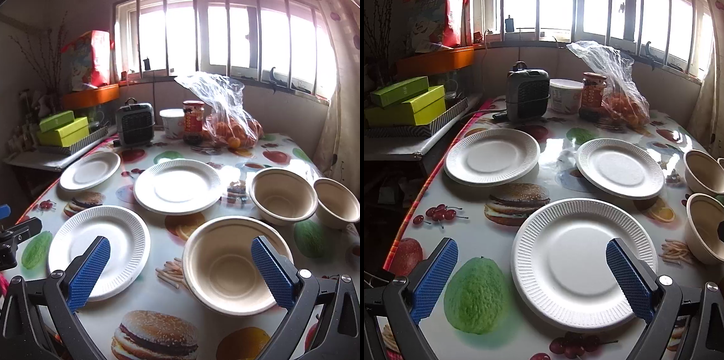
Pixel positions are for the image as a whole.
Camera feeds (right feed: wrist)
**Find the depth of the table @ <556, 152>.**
About 37.6 cm.

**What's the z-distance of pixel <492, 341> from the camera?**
Depth: 13.0 cm.

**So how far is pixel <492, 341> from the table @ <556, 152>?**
Roughly 33.0 cm in a straight line.

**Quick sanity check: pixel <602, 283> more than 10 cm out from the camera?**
Yes

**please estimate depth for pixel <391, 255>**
The depth is 18.1 cm.

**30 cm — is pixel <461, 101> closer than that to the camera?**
No

